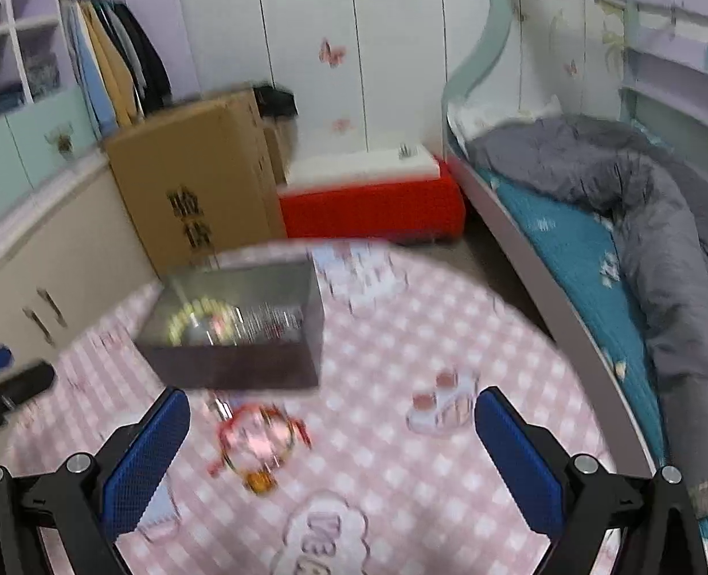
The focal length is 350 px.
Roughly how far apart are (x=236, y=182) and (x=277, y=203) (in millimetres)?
327

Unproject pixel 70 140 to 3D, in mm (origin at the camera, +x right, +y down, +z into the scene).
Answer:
(-871, -467, 767)

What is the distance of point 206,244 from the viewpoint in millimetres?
1082

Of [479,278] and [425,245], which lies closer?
[479,278]

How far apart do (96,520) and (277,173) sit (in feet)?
4.652

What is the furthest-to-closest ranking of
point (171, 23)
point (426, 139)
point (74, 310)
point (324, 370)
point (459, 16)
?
point (426, 139) > point (459, 16) > point (171, 23) > point (74, 310) > point (324, 370)

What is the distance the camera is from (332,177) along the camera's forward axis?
1.399m

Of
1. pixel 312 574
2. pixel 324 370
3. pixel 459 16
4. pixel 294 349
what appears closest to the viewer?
pixel 312 574

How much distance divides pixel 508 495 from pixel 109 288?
1.095 meters

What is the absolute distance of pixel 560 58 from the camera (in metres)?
1.280

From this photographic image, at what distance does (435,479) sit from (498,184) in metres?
1.155

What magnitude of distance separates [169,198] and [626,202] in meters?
1.382

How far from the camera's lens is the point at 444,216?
1.480 m

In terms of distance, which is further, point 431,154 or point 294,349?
point 431,154

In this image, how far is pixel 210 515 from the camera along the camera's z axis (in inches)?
7.68

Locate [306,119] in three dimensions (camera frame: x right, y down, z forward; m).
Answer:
(-0.212, -0.781, 1.506)

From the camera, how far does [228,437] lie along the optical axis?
0.804ft

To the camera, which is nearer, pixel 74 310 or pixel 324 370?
pixel 324 370

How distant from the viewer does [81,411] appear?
26.1cm

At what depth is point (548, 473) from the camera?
0.064 meters

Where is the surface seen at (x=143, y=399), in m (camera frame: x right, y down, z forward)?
(-0.194, 0.104, 0.275)

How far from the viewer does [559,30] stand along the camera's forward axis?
3.863 ft

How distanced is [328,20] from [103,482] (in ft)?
5.443
